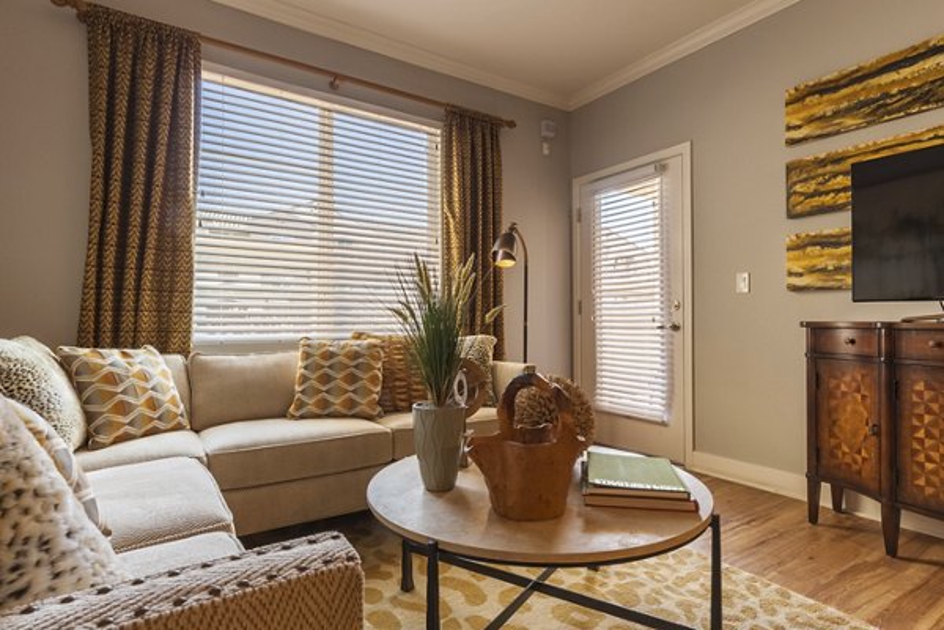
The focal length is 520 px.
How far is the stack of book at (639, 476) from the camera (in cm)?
128.3
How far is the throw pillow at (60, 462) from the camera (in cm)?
91.3
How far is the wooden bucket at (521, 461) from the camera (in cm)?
119.5
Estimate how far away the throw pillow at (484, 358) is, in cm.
292.8
